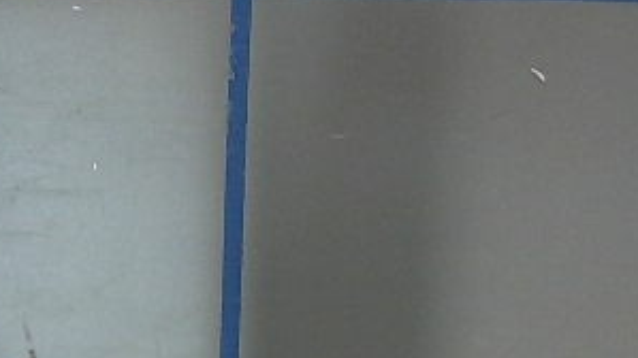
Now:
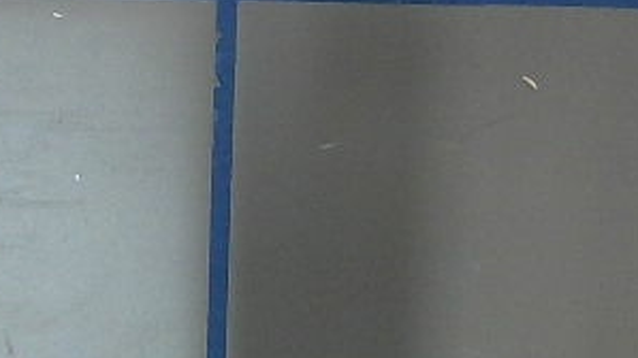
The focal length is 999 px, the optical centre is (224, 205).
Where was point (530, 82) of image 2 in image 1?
[537, 73]
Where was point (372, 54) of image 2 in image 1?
[383, 46]
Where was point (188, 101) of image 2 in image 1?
[203, 92]
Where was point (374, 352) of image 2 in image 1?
[385, 340]
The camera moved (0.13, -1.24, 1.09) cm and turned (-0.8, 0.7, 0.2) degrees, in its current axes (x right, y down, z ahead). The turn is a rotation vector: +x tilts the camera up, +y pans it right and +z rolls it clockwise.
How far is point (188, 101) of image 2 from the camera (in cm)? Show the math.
Match in image 1: (203, 92)
Lens distortion: small
Corrected for the turn = (203, 92) rotated by (0.8, -0.7, -0.2) degrees = (190, 78)
Disparity in y = 78 - 101 = -23 px
Pixels from centre = 78 - 205 = -127 px
Depth = (focal length · move down - pixels from centre · move ahead) / disparity = (999 · (-1.24) - (-127) · 1.09) / (-23) = (-1238.76 - (-138.43)) / (-23) = -1100.33 / (-23) = 47.8 cm
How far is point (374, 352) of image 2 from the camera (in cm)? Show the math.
Match in image 1: (385, 340)
Lens distortion: small
Corrected for the turn = (385, 340) rotated by (0.8, -0.7, -0.2) degrees = (373, 325)
Disparity in y = 325 - 352 = -27 px
Pixels from centre = 325 - 205 = 120 px
Depth = (focal length · move down - pixels from centre · move ahead) / disparity = (999 · (-1.24) - 120 · 1.09) / (-27) = (-1238.76 - 130.8) / (-27) = -1369.56 / (-27) = 50.7 cm
